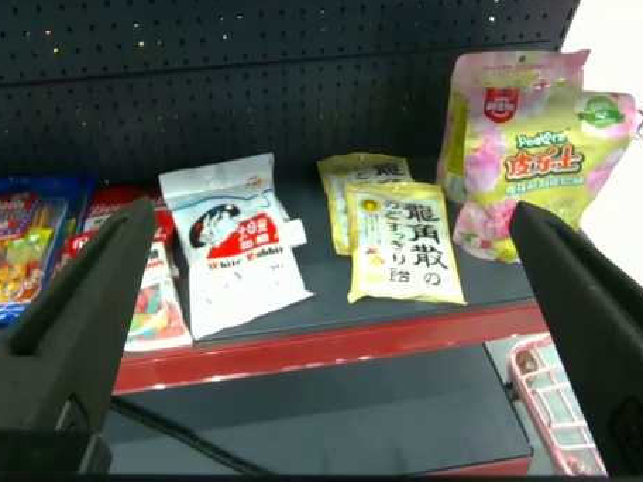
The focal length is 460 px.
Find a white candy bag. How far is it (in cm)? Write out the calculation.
Location: (237, 233)
Opposite edges: (186, 254), (296, 231)
Span in the image = sqrt((296 - 186)^2 + (254 - 231)^2) = 112 px
True span ≈ 13.2 cm
Depth = focal length * true span / span in the image = 460 * 13.2 / 112 = 54.2 cm
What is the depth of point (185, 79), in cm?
57.5
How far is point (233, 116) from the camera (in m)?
0.619
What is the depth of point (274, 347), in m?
0.497
